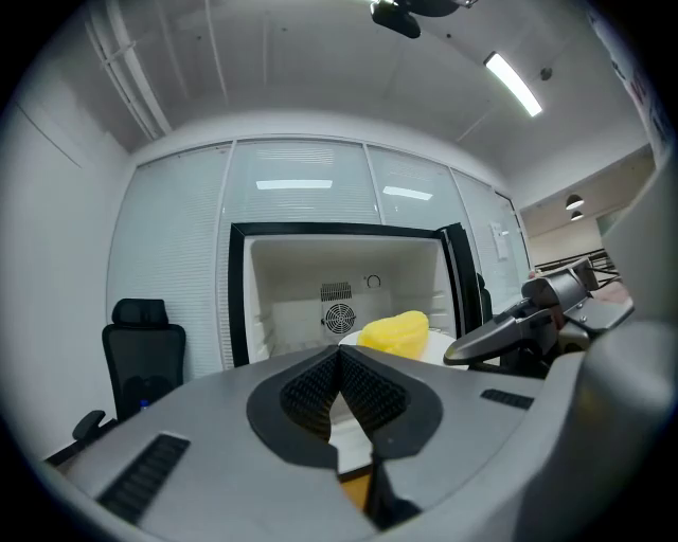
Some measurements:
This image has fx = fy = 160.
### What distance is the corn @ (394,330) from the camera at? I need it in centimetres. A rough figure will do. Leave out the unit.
16

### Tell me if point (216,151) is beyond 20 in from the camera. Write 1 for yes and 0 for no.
1

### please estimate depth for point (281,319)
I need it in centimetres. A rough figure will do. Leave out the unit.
37

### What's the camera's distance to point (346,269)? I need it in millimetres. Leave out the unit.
445

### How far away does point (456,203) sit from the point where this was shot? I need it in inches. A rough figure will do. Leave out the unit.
53

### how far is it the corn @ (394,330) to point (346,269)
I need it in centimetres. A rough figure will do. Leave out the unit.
30

